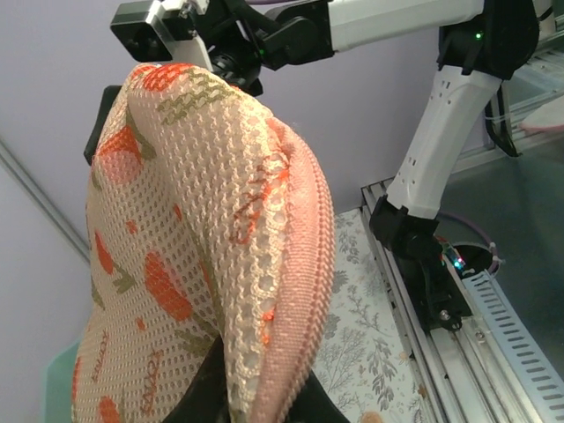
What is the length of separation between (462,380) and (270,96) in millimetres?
580

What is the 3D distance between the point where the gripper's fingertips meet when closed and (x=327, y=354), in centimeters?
53.5

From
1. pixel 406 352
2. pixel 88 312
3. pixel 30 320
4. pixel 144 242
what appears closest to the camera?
pixel 144 242

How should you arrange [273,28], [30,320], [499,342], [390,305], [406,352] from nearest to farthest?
1. [273,28]
2. [499,342]
3. [406,352]
4. [390,305]
5. [30,320]

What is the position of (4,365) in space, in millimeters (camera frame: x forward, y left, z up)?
(681, 532, -296)

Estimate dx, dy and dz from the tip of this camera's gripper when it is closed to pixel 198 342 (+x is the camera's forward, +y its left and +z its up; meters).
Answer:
(0.008, 0.016, -0.002)

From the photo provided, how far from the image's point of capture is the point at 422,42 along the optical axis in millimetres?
736

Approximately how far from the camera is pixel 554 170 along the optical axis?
72.2 centimetres

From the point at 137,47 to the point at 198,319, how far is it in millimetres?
264

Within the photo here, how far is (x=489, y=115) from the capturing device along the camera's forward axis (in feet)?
2.587

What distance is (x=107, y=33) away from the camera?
2.283 feet

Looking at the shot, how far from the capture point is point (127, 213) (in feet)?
0.424

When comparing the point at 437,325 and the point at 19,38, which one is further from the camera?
the point at 19,38

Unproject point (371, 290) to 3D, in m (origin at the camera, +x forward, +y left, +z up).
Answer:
(0.661, -0.149, -0.133)

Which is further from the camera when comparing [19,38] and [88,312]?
[88,312]

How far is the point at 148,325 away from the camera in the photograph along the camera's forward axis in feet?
0.408

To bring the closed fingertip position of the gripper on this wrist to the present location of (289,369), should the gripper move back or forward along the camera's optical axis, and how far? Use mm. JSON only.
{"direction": "back", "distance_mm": 33}

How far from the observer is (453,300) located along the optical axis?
56.9 cm

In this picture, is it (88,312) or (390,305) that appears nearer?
(390,305)

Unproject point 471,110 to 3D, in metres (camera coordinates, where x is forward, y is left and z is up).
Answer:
(0.481, -0.227, 0.122)

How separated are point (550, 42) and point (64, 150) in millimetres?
1274

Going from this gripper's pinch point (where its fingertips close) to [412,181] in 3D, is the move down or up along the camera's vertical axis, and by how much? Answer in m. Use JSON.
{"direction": "up", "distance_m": 0.075}

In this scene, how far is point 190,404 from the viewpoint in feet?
0.188

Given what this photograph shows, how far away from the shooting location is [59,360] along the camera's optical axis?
0.589 meters

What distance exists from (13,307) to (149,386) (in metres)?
0.811

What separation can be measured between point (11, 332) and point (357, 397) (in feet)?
2.203

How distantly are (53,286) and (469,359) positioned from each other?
848mm
